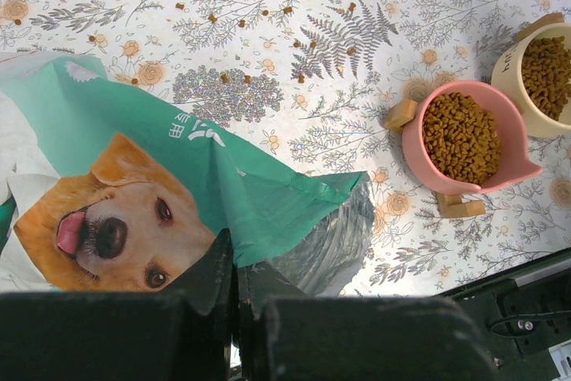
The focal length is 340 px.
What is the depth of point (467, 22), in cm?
44.7
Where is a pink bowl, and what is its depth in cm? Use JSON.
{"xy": [517, 168], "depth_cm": 36.6}
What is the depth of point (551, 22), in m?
0.402
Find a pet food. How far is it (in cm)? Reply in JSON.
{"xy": [461, 142], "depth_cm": 37.1}
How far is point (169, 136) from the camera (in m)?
0.168
